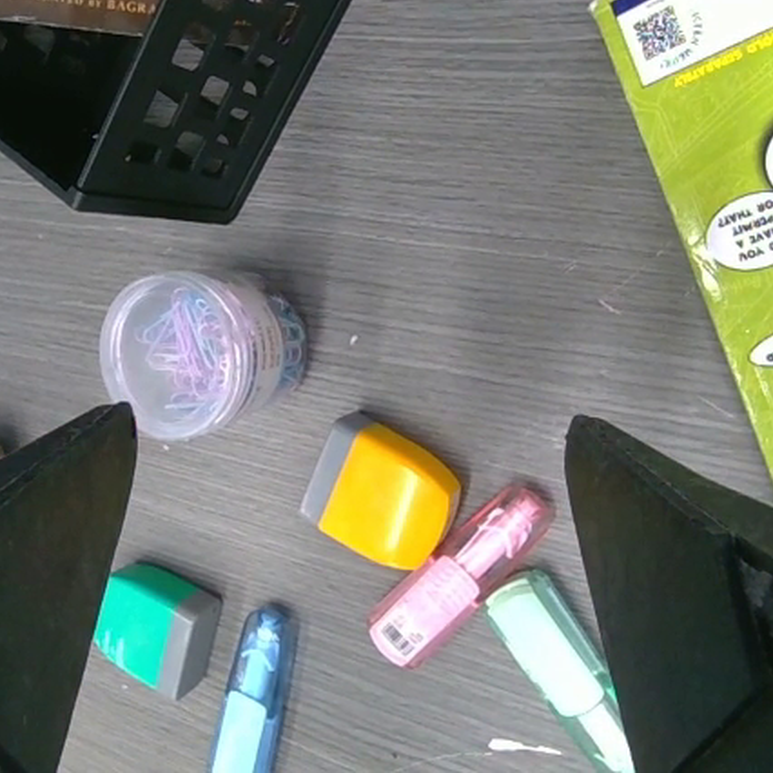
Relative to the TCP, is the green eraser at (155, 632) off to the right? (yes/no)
No
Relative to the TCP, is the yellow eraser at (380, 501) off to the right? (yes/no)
Yes
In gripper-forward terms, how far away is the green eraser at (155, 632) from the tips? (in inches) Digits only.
1.2
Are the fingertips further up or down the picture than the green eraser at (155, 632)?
Up
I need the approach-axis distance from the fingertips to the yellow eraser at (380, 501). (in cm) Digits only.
5.2
